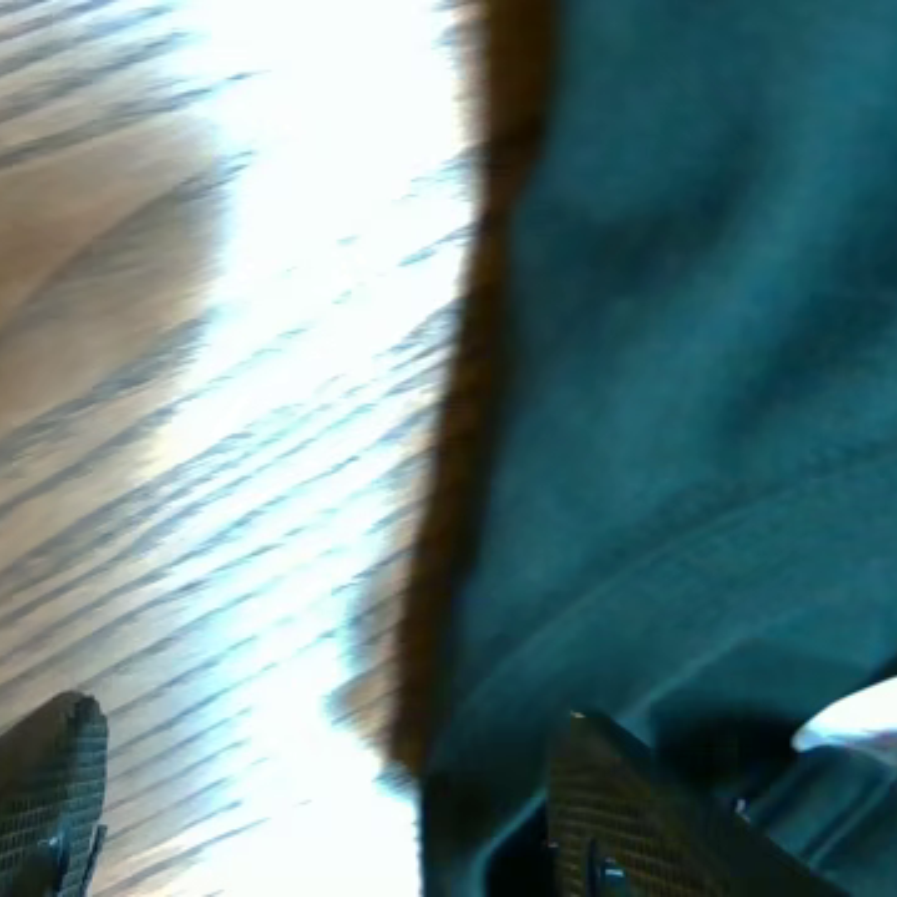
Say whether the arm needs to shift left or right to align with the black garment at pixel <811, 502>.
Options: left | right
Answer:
right
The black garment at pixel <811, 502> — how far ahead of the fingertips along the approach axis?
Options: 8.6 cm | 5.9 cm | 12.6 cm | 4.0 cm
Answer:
5.9 cm
